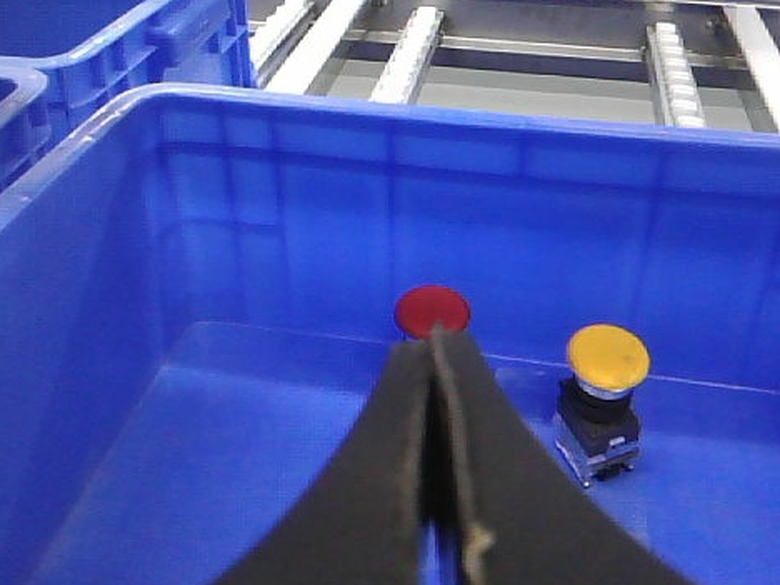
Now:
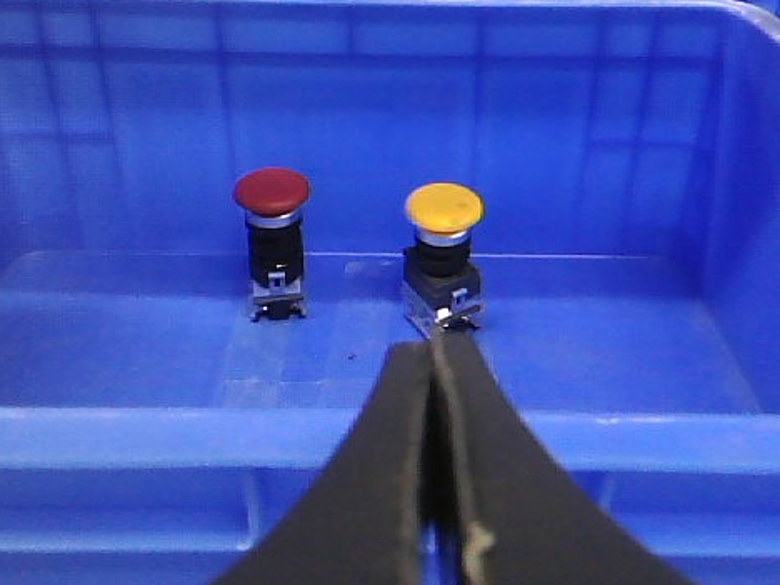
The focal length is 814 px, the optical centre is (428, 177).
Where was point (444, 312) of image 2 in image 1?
[598, 458]
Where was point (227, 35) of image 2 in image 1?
[398, 149]
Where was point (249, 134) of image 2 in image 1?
[411, 238]
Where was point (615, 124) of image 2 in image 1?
out of view
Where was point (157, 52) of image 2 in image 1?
[329, 159]
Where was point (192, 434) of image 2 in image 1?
out of view
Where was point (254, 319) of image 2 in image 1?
hidden
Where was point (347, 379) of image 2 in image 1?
hidden
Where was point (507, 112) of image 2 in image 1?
[681, 243]
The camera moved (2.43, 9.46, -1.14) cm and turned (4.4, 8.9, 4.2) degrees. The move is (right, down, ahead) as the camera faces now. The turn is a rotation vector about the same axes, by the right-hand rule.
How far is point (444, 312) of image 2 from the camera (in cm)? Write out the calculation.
Same point in image 1: (598, 458)
Lens distortion: small
Without the rotation = (598, 458) rotated by (-4.4, -8.9, -4.2) degrees = (495, 514)
Parallax in y = 514 - 312 = 202 px
Pixels from centre = 514 - 177 = 337 px
Depth = (focal length * move down - pixels from centre * move ahead) / parallax = (814 * 9.46 - 337 * (-1.14)) / 202 = (7700.44 - (-384.18)) / 202 = 8084.62 / 202 = 40.0 cm
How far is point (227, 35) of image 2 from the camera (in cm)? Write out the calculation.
Same point in image 1: (398, 149)
Lens distortion: small
Without the rotation = (398, 149) rotated by (-4.4, -8.9, -4.2) degrees = (270, 219)
Parallax in y = 219 - 35 = 184 px
Pixels from centre = 219 - 177 = 42 px
Depth = (focal length * move down - pixels from centre * move ahead) / parallax = (814 * 9.46 - 42 * (-1.14)) / 184 = (7700.44 - (-47.88)) / 184 = 7748.32 / 184 = 42.1 cm
